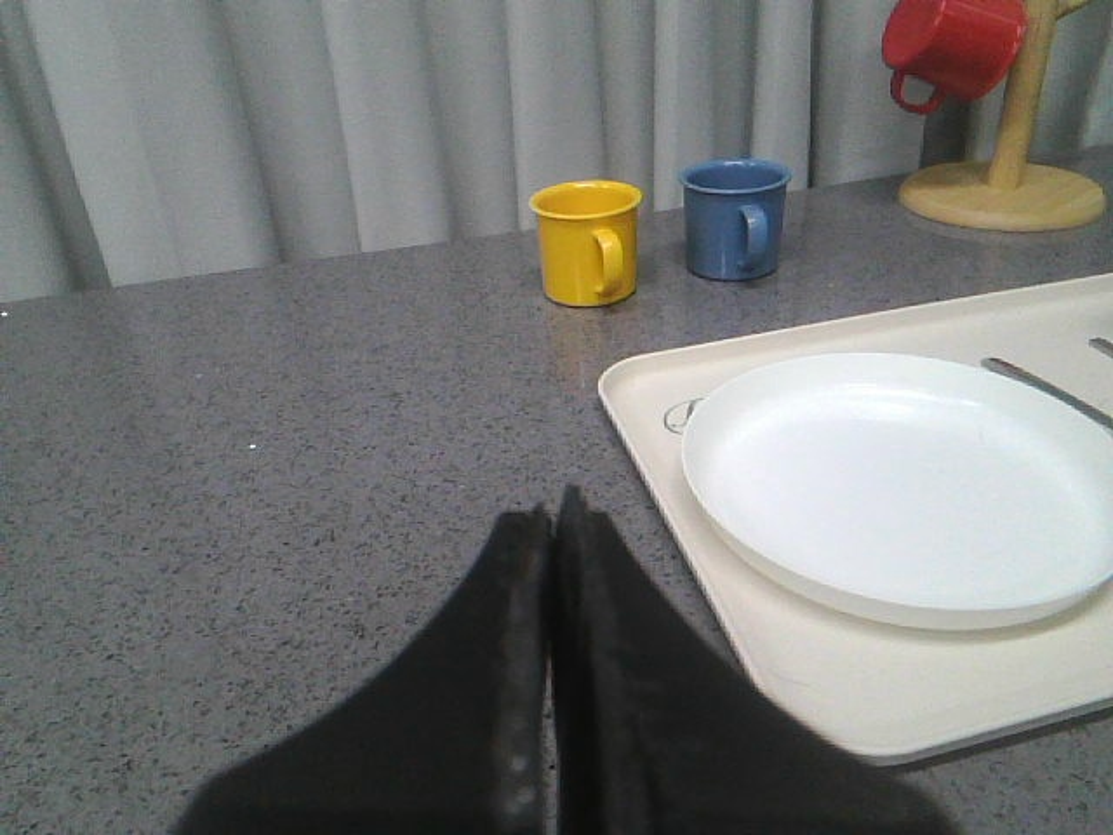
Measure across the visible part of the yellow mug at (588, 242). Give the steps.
Real span ~ 6.6 cm
Endpoints: (539, 242), (635, 242)
Span in pixels = 635 - 539 = 96 px
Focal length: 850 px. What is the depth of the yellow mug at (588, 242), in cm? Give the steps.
Distance from the camera = focal length * real span / span in pixels = 850 * 6.6 / 96 = 58.4 cm
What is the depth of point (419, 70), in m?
0.671
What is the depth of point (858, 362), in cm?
46.2
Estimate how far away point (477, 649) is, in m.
0.082
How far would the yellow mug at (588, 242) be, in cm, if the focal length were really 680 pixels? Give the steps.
Distance from the camera = focal length * real span / span in pixels = 680 * 6.6 / 96 = 46.8 cm
